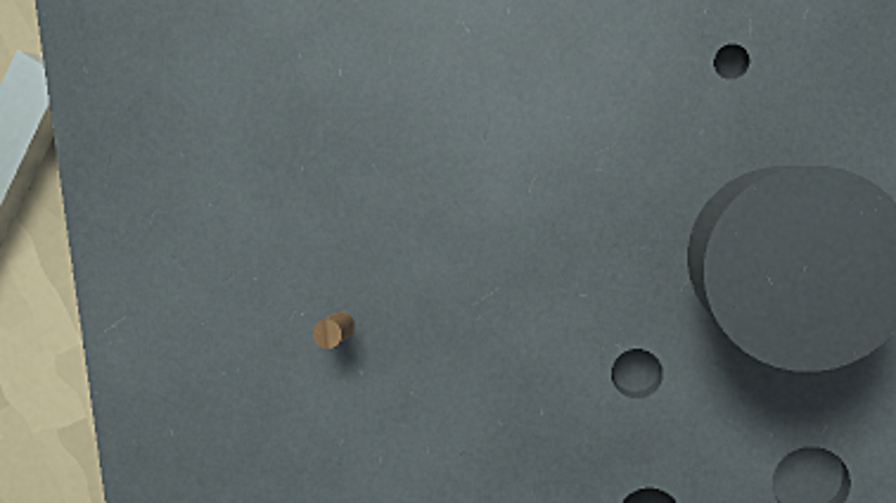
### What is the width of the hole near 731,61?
7 millimetres

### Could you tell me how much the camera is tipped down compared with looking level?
80 degrees

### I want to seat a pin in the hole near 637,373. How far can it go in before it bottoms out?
7 millimetres

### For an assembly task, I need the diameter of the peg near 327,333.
6 millimetres

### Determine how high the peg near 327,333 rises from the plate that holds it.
11 millimetres

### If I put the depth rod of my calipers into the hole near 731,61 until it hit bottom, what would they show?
7 millimetres

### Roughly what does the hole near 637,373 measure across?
11 millimetres

